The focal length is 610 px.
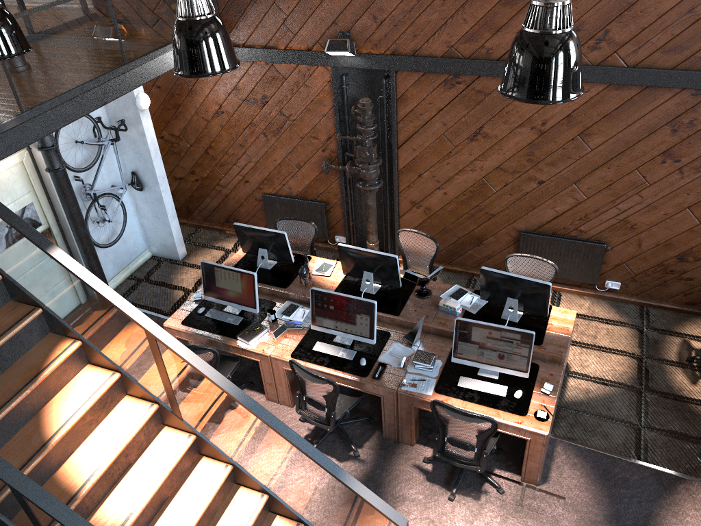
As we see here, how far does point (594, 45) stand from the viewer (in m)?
6.15

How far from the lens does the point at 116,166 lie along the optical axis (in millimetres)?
8241

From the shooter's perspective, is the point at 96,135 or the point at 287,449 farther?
the point at 96,135

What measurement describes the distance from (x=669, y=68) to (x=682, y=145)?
841mm

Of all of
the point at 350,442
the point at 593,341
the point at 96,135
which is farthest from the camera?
the point at 96,135

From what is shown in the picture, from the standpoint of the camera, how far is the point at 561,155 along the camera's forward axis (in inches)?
272

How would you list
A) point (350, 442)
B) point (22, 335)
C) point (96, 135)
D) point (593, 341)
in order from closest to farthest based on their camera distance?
point (22, 335) < point (350, 442) < point (593, 341) < point (96, 135)

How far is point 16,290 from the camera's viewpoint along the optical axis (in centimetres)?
416

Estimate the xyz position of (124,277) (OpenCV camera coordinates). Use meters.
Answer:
(-3.23, 0.21, 8.70)

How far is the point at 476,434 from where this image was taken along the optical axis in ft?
16.8

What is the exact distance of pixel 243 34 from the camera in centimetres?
759

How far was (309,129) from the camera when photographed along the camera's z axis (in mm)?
8003

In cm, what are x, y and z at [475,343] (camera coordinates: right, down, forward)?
(115, 74, 560)

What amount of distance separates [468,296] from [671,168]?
8.42ft

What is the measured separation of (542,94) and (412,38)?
4.05 m

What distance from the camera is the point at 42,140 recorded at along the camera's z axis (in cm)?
669

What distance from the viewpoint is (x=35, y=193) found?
7315mm

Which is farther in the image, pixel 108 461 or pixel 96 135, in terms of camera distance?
pixel 96 135

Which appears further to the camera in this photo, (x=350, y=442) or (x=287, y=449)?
(x=350, y=442)

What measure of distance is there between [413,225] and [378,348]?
2575 millimetres

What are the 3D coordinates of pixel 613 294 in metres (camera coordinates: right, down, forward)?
(3.30, 0.40, 7.60)

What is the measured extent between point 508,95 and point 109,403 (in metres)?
3.29

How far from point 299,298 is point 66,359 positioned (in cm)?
300
